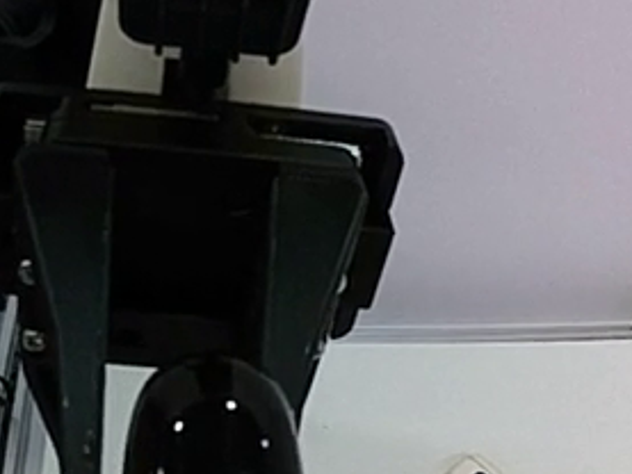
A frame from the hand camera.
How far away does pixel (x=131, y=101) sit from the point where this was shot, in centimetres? 17.6 cm
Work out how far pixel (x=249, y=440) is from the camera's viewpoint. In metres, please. 0.088 m
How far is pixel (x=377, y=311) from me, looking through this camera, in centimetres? 82.2 cm
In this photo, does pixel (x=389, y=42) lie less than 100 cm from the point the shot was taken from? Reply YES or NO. YES
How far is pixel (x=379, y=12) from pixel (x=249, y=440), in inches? 22.5 in
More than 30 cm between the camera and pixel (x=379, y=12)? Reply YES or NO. YES
